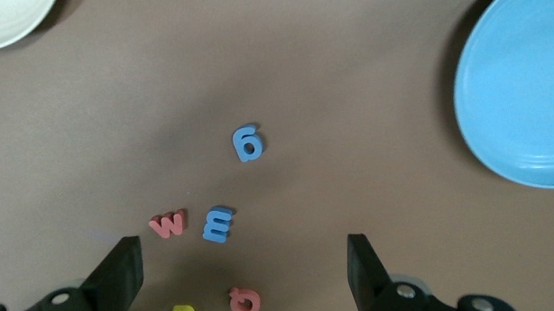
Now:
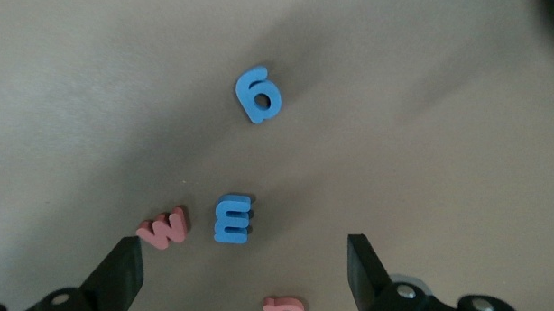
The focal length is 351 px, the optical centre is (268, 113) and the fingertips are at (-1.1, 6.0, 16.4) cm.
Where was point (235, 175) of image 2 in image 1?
[224, 194]
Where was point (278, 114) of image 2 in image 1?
[258, 158]
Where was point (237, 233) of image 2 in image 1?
[219, 235]
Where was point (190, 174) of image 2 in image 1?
[193, 188]
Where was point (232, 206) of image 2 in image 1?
[218, 215]
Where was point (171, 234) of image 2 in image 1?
[173, 228]
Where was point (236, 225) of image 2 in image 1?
[219, 229]
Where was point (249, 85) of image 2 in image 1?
[242, 136]
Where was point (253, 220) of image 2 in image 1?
[232, 227]
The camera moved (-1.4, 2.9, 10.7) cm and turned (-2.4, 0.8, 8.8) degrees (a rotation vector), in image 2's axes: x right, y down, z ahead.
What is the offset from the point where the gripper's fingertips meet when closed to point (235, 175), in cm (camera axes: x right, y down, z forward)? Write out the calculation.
Match in image 1: (224, 194)
Lens distortion: small
Without the rotation = (224, 194) rotated by (2.4, -0.8, -8.8) degrees = (231, 185)
Parallax in y = 185 - 175 = 10 px
Pixels from centre = 185 - 113 = 72 px
Depth = (focal length * move down - pixels from centre * move ahead) / parallax = (351 * 2.9 - 72 * 10.7) / 10 = (1017.9 - 770.4) / 10 = 247.5 / 10 = 24.8 cm
Right of the camera = (x - centre x) * depth / focal length = (235 - 268) * 24.8 / 351 = -2.3 cm
Down from the camera = (y - centre y) * depth / focal length = (175 - 113) * 24.8 / 351 = 4.4 cm
Offset = (right, down, depth) - fingertips = (-2.3, 4.4, 24.8) - (-1.1, 6.0, 16.4) = (-1.2, -1.6, 8.4) cm
Would closing now pinch that exact spot? no
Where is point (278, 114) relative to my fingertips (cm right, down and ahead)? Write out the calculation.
Match in image 1: (258, 158)
Lens distortion: small
Without the rotation = (258, 158) rotated by (2.4, -0.8, -8.8) degrees = (259, 145)
Parallax in y = 145 - 114 = 31 px
Pixels from centre = 145 - 113 = 32 px
Depth = (focal length * move down - pixels from centre * move ahead) / parallax = (351 * 2.9 - 32 * 10.7) / 31 = (1017.9 - 342.4) / 31 = 675.5 / 31 = 21.8 cm
Right of the camera = (x - centre x) * depth / focal length = (278 - 268) * 21.8 / 351 = 0.6 cm
Down from the camera = (y - centre y) * depth / focal length = (114 - 113) * 21.8 / 351 = 0.1 cm
Offset = (right, down, depth) - fingertips = (0.6, 0.1, 21.8) - (-1.1, 6.0, 16.4) = (1.7, -5.9, 5.4) cm
Would closing now pinch that exact spot? no
